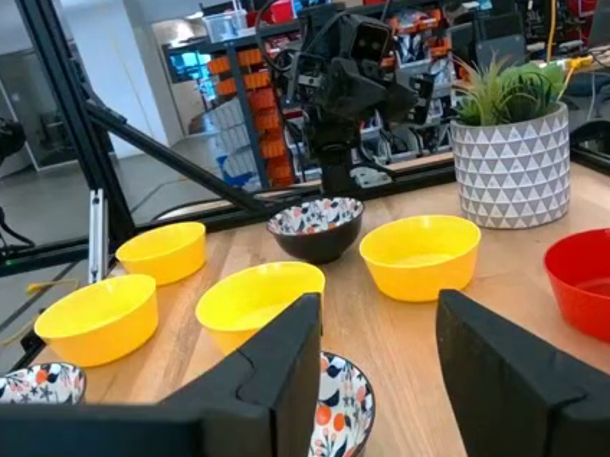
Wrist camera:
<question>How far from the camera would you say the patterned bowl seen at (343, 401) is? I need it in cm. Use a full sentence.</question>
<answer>Measured from the camera, the patterned bowl seen at (343, 401) is 29.1 centimeters away.</answer>
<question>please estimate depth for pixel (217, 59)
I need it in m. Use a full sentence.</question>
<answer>From the lens, pixel (217, 59) is about 2.820 meters away.</answer>
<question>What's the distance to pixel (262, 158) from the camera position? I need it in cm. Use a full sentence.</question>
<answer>Pixel (262, 158) appears at a camera distance of 300.9 centimeters.</answer>
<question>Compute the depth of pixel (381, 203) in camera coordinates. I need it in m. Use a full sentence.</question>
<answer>Pixel (381, 203) lies at roughly 0.711 meters from the camera.</answer>
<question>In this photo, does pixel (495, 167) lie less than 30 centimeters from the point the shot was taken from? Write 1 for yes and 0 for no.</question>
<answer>0</answer>
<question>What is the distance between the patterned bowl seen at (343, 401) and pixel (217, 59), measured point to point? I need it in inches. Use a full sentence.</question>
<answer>The direct distance between the patterned bowl seen at (343, 401) and pixel (217, 59) works out to 111.0 inches.</answer>
